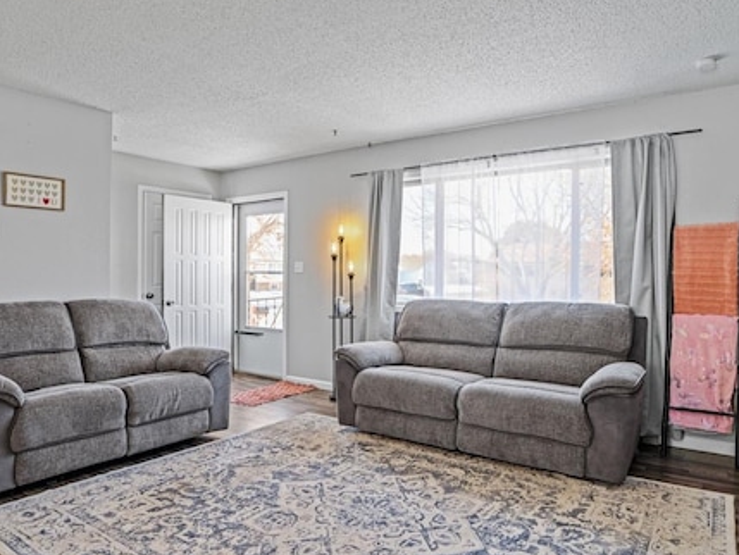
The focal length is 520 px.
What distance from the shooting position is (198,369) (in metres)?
3.80

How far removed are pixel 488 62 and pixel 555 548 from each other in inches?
105

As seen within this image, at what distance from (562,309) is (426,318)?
113 centimetres

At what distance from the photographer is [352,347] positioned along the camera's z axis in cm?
415

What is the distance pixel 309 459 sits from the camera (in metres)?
3.38

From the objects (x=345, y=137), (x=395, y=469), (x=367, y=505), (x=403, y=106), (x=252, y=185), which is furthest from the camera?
(x=252, y=185)

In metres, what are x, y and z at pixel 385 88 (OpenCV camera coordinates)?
(0.11, -1.31, 3.68)

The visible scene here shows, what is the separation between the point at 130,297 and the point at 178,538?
3859mm

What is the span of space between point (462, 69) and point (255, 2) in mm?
1368

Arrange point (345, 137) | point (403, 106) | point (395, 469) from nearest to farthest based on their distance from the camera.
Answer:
point (395, 469), point (403, 106), point (345, 137)

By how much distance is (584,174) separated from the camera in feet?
13.4

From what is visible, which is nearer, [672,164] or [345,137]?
[672,164]

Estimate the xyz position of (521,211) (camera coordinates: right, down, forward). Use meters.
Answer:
(1.27, -0.55, 4.35)

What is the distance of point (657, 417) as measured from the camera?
3.67m

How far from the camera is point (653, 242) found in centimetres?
372

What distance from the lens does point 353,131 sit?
4.83 m

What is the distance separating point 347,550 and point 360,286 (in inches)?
131

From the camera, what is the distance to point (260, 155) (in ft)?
19.2

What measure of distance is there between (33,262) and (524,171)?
12.5ft

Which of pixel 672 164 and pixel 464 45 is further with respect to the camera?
pixel 672 164

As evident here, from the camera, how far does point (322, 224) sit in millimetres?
5686

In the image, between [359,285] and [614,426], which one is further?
[359,285]

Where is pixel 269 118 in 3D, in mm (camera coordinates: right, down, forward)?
(-825, -1325, 4419)
